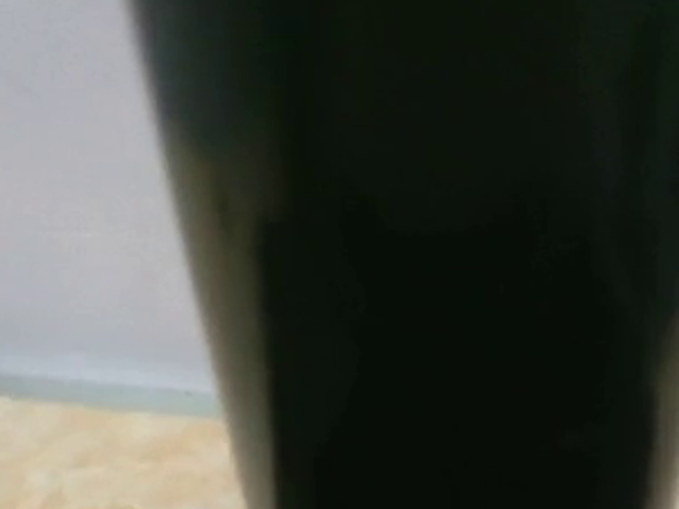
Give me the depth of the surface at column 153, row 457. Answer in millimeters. That's 532mm.
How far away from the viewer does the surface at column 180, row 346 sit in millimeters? Estimated at 578mm.
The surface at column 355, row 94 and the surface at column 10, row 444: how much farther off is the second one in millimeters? The surface at column 10, row 444 is farther by 503mm.
